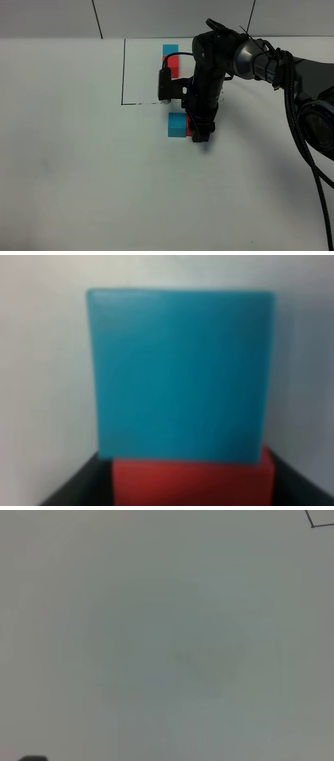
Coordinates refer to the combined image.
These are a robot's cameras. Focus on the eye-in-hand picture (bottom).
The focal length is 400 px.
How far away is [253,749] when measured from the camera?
1.066 feet

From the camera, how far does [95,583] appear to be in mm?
435

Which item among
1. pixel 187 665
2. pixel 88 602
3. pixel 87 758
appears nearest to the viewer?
pixel 87 758

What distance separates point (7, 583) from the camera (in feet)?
1.450

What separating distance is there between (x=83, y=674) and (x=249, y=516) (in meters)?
0.271

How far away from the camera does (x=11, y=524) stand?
0.494 m

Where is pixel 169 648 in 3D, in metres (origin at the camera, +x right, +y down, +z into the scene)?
(0.002, 0.012, 0.384)

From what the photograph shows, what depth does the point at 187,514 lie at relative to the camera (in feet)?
1.599

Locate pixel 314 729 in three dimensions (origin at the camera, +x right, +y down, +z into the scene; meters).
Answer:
(0.122, 0.078, 0.330)

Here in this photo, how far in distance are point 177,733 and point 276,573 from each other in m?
0.205

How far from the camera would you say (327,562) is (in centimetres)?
42.9

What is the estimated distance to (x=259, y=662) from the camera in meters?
0.368

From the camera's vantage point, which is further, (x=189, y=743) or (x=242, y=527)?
(x=242, y=527)

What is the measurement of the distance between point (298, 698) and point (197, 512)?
26.2 cm

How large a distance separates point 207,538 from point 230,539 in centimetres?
2.6

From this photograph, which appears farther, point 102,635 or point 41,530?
point 41,530

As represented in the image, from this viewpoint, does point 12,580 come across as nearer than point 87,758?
No

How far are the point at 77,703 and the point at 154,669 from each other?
72 mm

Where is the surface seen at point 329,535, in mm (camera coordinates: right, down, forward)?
(186, -114, 452)

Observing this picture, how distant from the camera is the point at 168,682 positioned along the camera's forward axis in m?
0.364

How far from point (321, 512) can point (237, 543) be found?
0.116m

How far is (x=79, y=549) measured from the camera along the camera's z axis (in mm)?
464

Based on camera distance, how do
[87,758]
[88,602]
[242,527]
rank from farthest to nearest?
[242,527], [88,602], [87,758]
